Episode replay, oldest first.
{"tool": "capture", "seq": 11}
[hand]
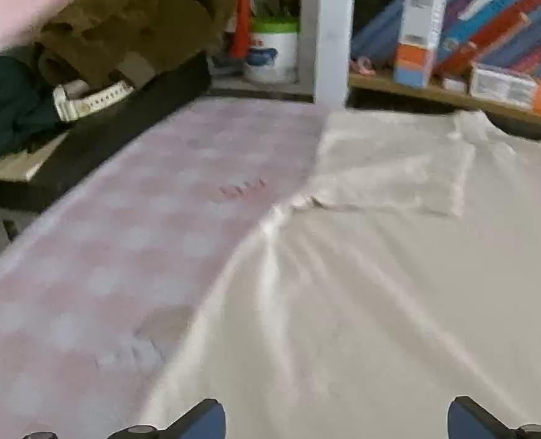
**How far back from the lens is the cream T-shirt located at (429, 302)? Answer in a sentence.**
The z-distance from the camera to the cream T-shirt located at (429, 302) is 28 centimeters.

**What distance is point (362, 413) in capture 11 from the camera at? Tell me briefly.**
Point (362, 413) in capture 11 sits 21 centimeters from the camera.

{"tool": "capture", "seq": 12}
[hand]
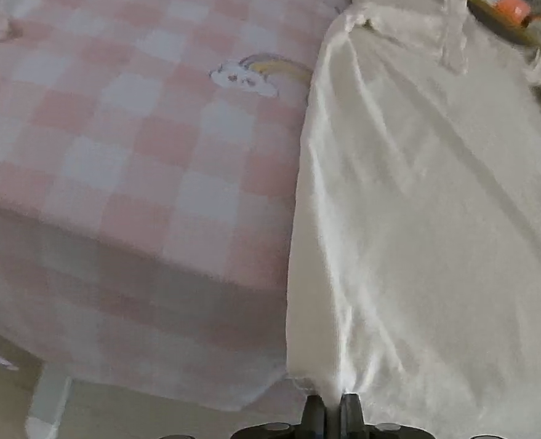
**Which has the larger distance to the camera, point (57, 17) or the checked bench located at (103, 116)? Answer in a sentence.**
Between point (57, 17) and the checked bench located at (103, 116), the object deeper in the scene is point (57, 17).

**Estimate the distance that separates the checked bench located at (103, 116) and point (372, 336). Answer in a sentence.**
The vector from the checked bench located at (103, 116) to point (372, 336) has a length of 16 centimeters.

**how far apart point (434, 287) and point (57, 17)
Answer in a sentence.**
A string stretched from point (434, 287) to point (57, 17) would measure 27 centimeters.

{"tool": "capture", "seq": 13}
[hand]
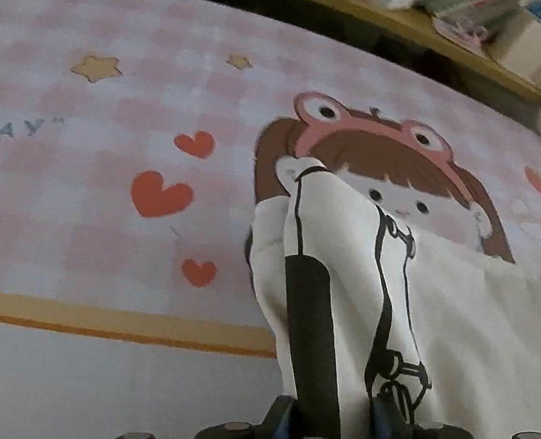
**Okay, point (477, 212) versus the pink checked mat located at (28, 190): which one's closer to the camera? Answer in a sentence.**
Of point (477, 212) and the pink checked mat located at (28, 190), the one in front from the camera's view is the pink checked mat located at (28, 190).

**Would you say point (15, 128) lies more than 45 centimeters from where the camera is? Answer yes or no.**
no

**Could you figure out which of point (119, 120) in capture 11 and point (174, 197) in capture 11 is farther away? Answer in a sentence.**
Of the two, point (119, 120) in capture 11 and point (174, 197) in capture 11, the farther is point (119, 120) in capture 11.

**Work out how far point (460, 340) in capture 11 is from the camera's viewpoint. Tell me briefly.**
Point (460, 340) in capture 11 sits 25 centimeters from the camera.

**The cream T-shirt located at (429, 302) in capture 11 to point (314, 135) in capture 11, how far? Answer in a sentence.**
The estimated distance from point (314, 135) in capture 11 to the cream T-shirt located at (429, 302) in capture 11 is 29 centimeters.

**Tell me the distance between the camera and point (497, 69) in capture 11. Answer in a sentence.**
Point (497, 69) in capture 11 has a depth from the camera of 56 centimeters.

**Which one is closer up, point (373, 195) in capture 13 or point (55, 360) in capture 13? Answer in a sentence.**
Between point (373, 195) in capture 13 and point (55, 360) in capture 13, the lens is nearest to point (55, 360) in capture 13.

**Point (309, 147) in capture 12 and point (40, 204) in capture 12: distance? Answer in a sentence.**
The Euclidean distance from point (309, 147) in capture 12 to point (40, 204) in capture 12 measures 13 centimeters.

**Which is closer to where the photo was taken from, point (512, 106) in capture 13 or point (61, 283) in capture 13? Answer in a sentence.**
Between point (512, 106) in capture 13 and point (61, 283) in capture 13, the lens is nearest to point (61, 283) in capture 13.

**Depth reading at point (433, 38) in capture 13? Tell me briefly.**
The depth of point (433, 38) in capture 13 is 44 centimeters.

